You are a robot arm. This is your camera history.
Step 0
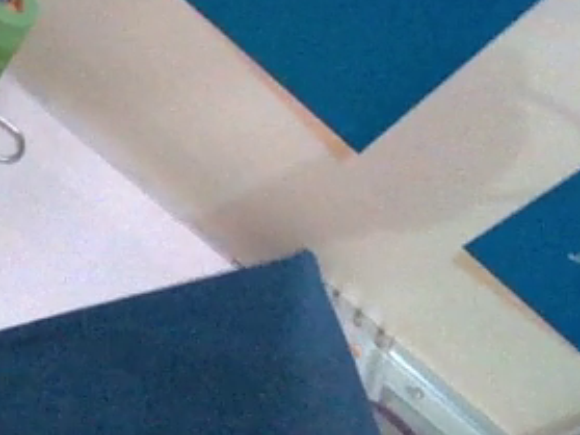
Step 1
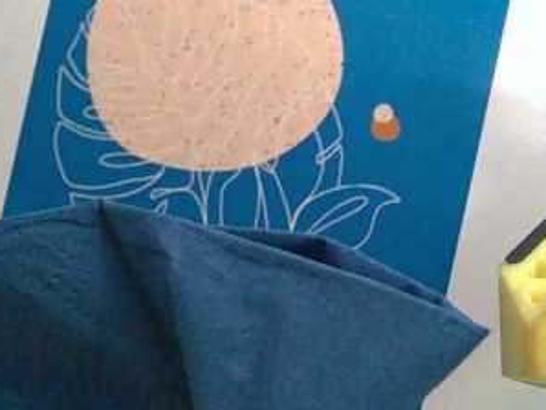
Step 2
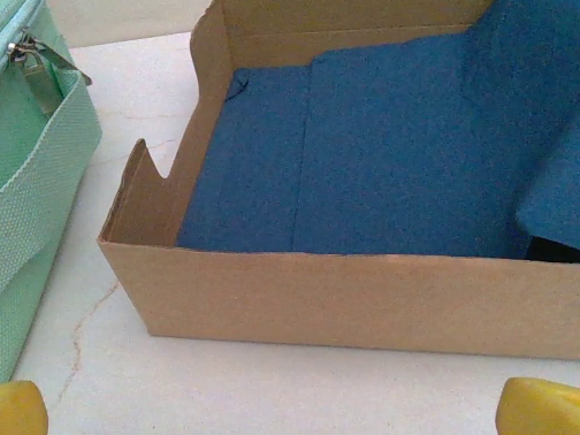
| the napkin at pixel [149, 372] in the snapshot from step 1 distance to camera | 9.9 cm |
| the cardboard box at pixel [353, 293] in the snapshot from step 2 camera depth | 14.0 cm |
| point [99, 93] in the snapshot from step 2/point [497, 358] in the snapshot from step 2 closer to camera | Point [497, 358] in the snapshot from step 2 |
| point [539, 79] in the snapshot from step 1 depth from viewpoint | 65.7 cm |
